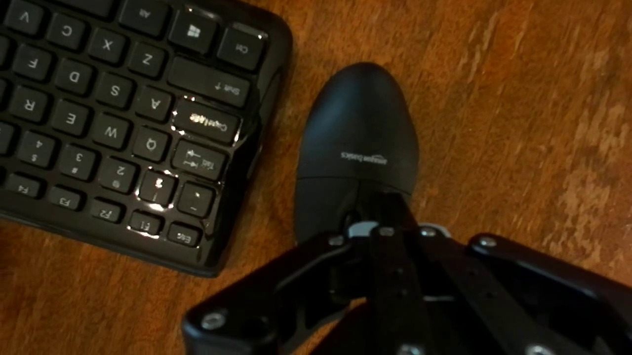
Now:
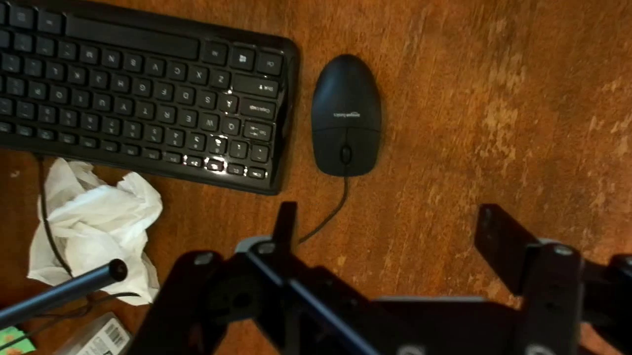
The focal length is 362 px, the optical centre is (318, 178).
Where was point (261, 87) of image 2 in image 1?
[220, 85]
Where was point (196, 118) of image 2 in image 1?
[87, 121]
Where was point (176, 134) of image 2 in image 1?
[39, 143]
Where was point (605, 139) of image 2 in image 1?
out of view
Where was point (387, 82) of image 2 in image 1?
[425, 115]
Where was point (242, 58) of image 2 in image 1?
[193, 31]
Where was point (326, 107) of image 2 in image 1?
[328, 139]
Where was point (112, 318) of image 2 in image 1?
out of view
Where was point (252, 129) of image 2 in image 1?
[189, 155]
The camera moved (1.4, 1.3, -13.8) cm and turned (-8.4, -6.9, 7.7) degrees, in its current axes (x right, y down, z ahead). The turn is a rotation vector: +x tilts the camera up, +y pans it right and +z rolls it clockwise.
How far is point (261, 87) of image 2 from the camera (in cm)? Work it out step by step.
Same point in image 1: (220, 85)
Lens distortion: small
Without the rotation = (220, 85) rotated by (8.4, 6.9, -7.7) degrees = (247, 41)
Parallax in y = 41 - 87 = -46 px
Pixels from centre = 41 - 178 = -137 px
Depth = (focal length × move down - pixels from centre × move ahead) / parallax = (362 × 1.3 - (-137) × (-13.8)) / (-46) = (470.6 - 1890.6) / (-46) = -1420 / (-46) = 30.9 cm
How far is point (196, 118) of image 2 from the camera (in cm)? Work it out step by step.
Same point in image 1: (87, 121)
Lens distortion: small
Without the rotation = (87, 121) rotated by (8.4, 6.9, -7.7) degrees = (130, 99)
Parallax in x = 130 - 196 = -66 px
Pixels from centre = 130 - 318 = -188 px
Depth = (focal length × move right - pixels from centre × move ahead) / parallax = (362 × 1.4 - (-188) × (-13.8)) / (-66) = (506.8 - 2594.4) / (-66) = -2087.6 / (-66) = 31.6 cm
